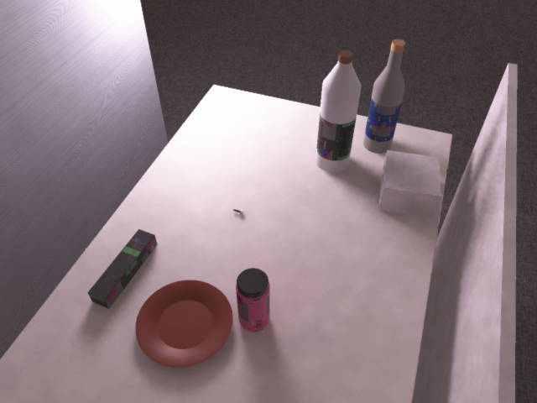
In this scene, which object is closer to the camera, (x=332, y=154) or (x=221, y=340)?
(x=221, y=340)

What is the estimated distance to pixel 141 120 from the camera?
1.571 meters

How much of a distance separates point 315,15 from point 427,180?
8.442 ft

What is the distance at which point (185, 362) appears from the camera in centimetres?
86.9

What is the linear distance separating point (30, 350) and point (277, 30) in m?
2.755

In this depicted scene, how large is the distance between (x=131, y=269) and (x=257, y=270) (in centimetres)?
29.9

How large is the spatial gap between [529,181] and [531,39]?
1423 mm

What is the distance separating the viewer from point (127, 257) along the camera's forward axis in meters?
1.004

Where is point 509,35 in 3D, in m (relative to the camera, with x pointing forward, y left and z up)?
(3.153, -1.591, 1.093)

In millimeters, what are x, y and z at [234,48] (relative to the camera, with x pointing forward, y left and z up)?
(3045, 216, 975)

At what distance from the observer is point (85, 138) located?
1316mm

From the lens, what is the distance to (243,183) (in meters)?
1.206

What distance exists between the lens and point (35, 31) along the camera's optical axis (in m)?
1.059

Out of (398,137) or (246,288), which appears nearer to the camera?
(246,288)

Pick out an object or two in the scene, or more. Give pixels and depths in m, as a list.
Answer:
- bottle (337, 115): 1.103 m
- box (410, 184): 1.096 m

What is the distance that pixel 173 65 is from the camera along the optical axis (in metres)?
2.902

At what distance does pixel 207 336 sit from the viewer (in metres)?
0.916

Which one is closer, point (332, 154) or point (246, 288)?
point (246, 288)
